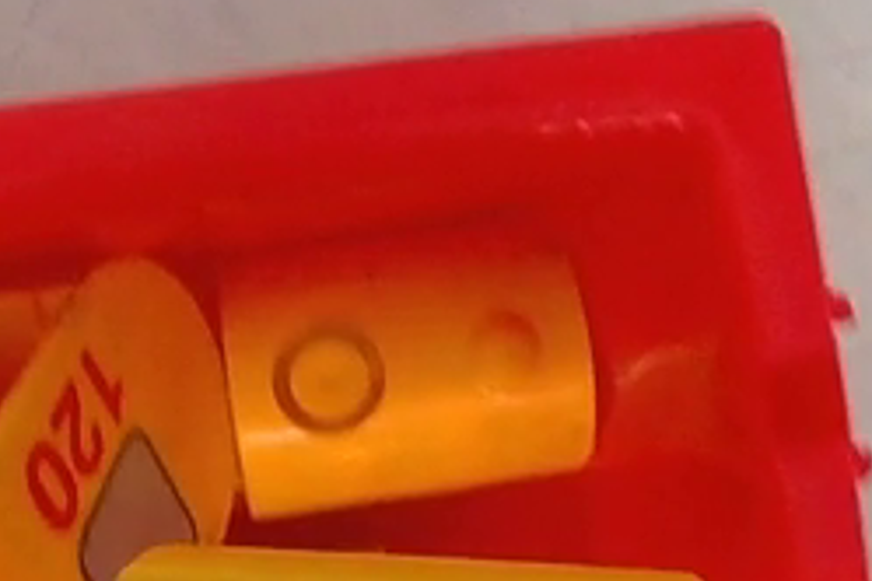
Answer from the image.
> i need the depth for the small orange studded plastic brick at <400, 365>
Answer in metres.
~0.163 m
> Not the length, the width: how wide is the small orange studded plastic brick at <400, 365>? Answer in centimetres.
~4.2 cm
